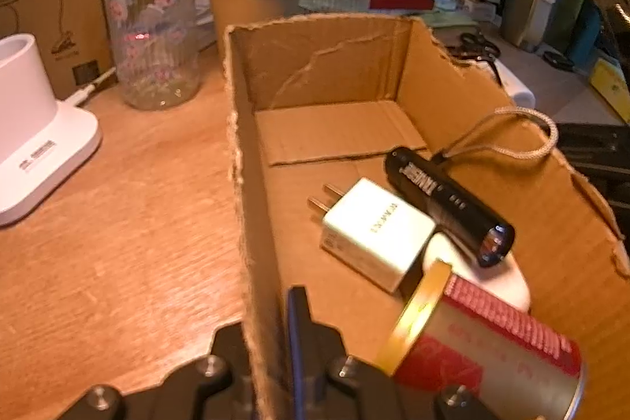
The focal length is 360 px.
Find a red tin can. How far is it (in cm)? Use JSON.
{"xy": [455, 333], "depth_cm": 8.4}
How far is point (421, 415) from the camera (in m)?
0.065
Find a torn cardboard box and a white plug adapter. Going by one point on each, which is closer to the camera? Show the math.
Torn cardboard box: pixel (327, 93), depth: about 23.0 cm
White plug adapter: pixel (372, 229), depth: about 14.6 cm
Compare the depths: 14.6 < 23.0
Answer: white plug adapter
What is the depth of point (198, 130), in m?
0.223
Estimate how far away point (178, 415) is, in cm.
6.3
